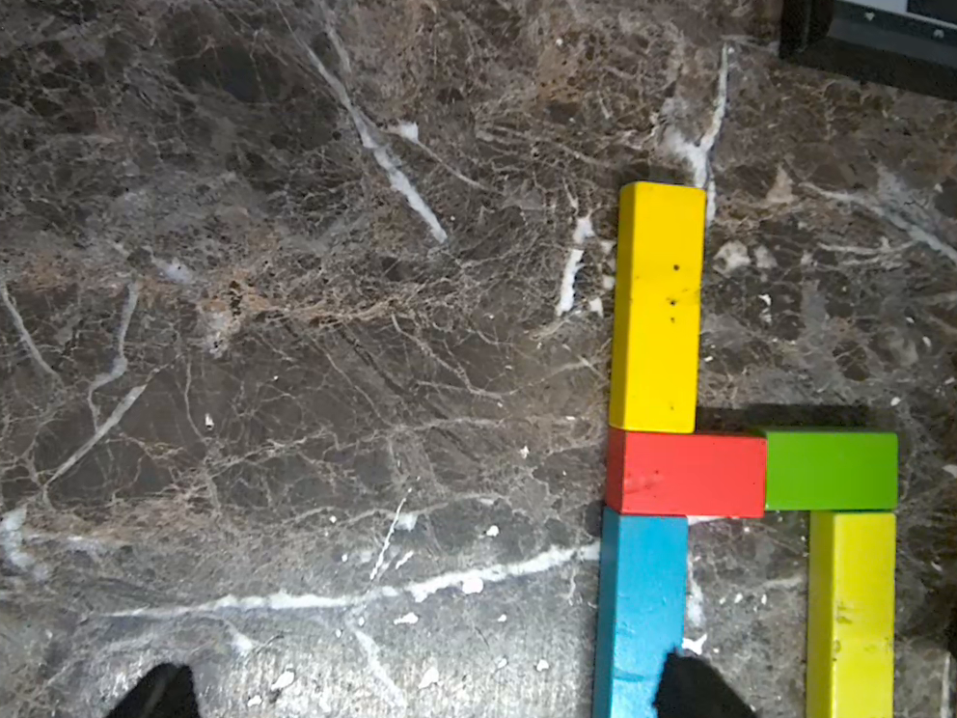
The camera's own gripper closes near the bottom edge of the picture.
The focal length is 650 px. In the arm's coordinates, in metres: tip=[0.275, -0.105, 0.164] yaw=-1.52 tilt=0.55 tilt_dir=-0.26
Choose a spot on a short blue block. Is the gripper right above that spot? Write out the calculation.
Short blue block: at (642, 543)
Spot straight below the gripper: (346, 488)
Error right in the image ≈ 0.110 m
Error up in the image ≈ -0.022 m
Image right, in the arm's axes = (cos(yaw), sin(yaw)) = (cos(-1.52), sin(-1.52)) = (0.051, -0.999)
Image up, in the arm's axes = (-sin(yaw), cos(yaw)) = (0.999, 0.051)
Move = error right × image right + error up × image up = 0.110 × (0.051, -0.999) + (-0.022) × (0.999, 0.051) = (-0.016, -0.111) m
New position = tip + move = (0.275, -0.105) + (-0.016, -0.111) = (0.259, -0.216) m
Distance to move = √((-0.016)² + (-0.111)²) = 0.112 m
Lined up (within 0.02 m)? 0.112 ≥ 0.02, so no
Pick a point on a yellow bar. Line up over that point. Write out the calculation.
Yellow bar: at (661, 209)
Spot straight below the gripper: (346, 488)
Error right in the image ≈ 0.120 m
Error up in the image ≈ 0.098 m
Image right, in the arm's axes = (cos(yaw), sin(yaw)) = (cos(-1.52), sin(-1.52)) = (0.051, -0.999)
Image up, in the arm's axes = (-sin(yaw), cos(yaw)) = (0.999, 0.051)
Move = error right × image right + error up × image up = 0.120 × (0.051, -0.999) + 0.098 × (0.999, 0.051) = (0.104, -0.115) m
New position = tip + move = (0.275, -0.105) + (0.104, -0.115) = (0.379, -0.220) m
Distance to move = √(0.104² + (-0.115)²) = 0.155 m
Lined up already (within 0.02 m)? 0.155 ≥ 0.02, so no
